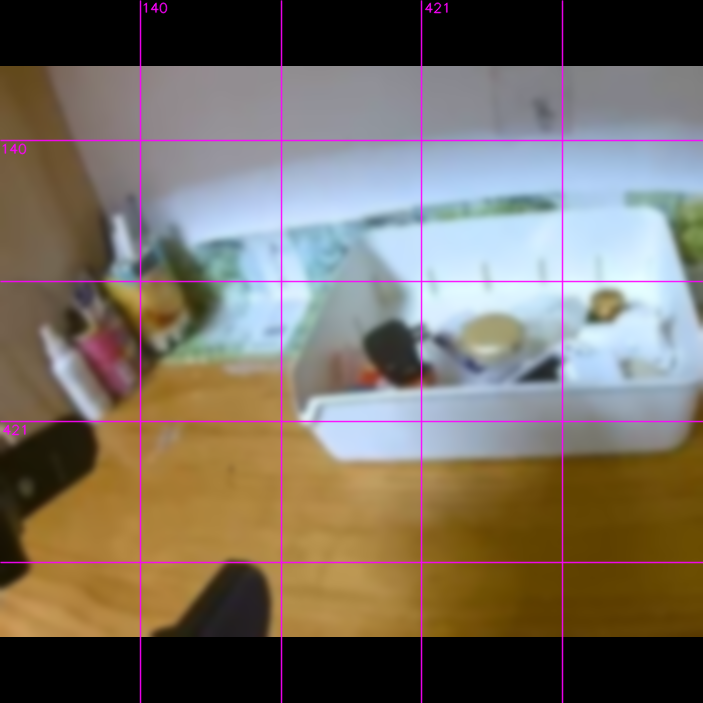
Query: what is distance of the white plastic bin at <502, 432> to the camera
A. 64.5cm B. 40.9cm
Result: B.
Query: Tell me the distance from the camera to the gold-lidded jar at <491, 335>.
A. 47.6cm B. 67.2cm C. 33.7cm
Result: A.
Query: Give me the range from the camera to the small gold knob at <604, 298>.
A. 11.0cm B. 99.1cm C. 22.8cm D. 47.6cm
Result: D.
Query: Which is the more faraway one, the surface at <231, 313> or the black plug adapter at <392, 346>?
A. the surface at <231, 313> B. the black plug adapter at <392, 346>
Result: A.
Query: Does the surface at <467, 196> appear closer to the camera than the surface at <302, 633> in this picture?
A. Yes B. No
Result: B.
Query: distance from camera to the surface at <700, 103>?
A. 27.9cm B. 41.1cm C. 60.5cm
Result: B.
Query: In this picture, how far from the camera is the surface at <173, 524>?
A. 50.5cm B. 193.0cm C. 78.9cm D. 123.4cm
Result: A.
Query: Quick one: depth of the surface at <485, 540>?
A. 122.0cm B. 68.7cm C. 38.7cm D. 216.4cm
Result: C.
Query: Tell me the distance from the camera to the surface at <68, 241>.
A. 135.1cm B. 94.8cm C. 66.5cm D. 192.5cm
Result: C.
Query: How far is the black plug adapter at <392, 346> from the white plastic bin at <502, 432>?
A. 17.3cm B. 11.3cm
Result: B.
